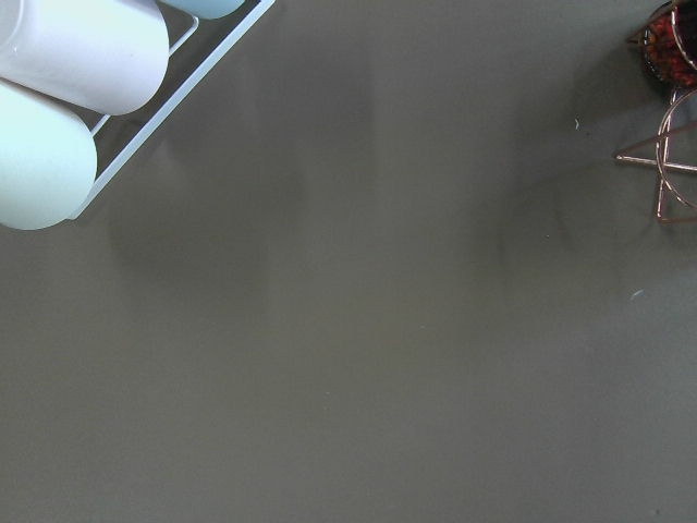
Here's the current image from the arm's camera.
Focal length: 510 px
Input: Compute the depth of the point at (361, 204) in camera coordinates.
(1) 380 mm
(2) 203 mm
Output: 1
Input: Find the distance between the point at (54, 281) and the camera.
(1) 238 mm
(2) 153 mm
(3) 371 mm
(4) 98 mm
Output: 3
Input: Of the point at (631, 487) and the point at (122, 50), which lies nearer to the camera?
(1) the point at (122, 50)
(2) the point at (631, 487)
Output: 1
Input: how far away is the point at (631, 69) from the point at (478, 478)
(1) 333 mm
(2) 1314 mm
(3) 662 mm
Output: 1
